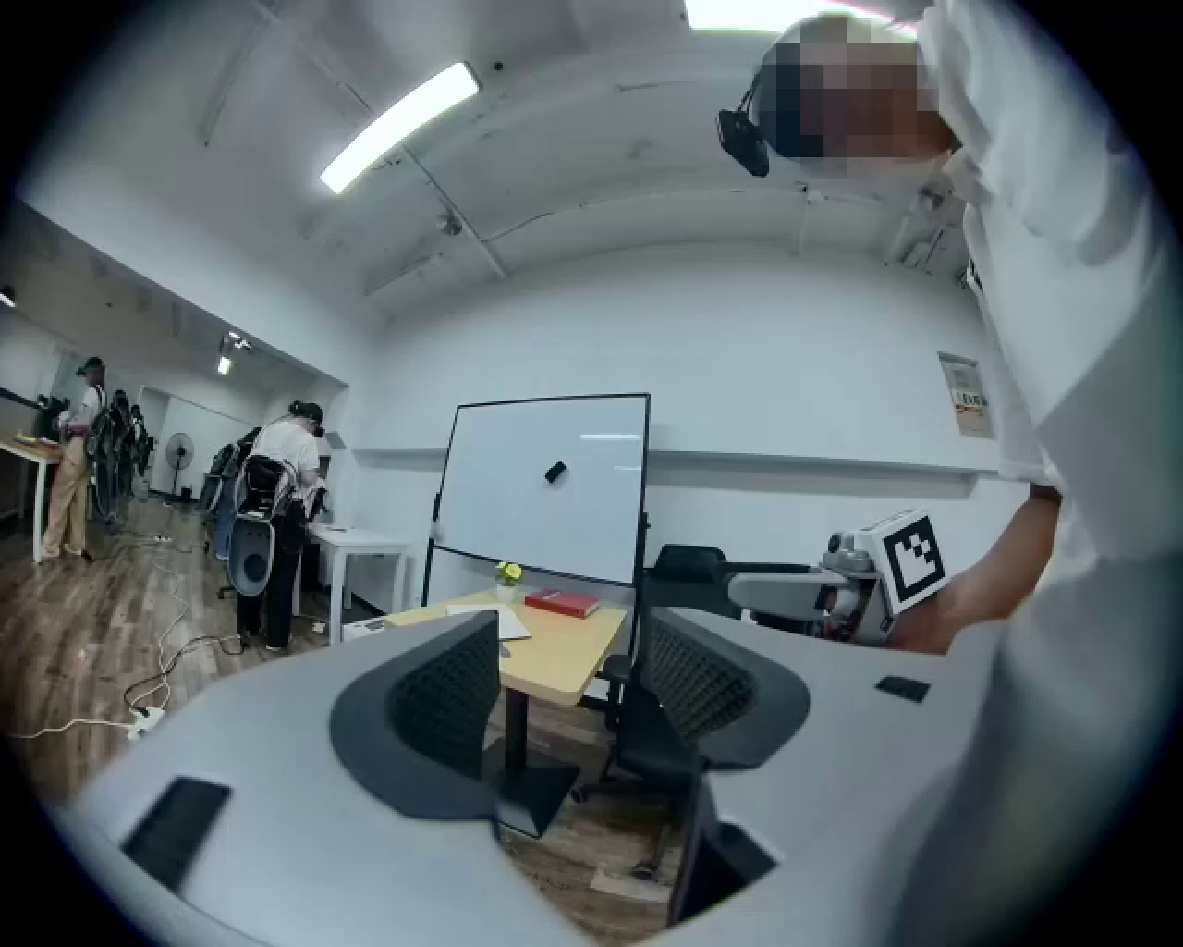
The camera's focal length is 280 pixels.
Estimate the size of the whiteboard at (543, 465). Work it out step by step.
True size: about 87.7 cm
Opposite edges: (533, 566), (551, 400)
Apparent size = sqrt((551 - 533)^2 + (566 - 400)^2) = 167 px
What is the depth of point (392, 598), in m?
1.974
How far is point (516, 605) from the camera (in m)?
1.006
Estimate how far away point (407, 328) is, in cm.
252.9
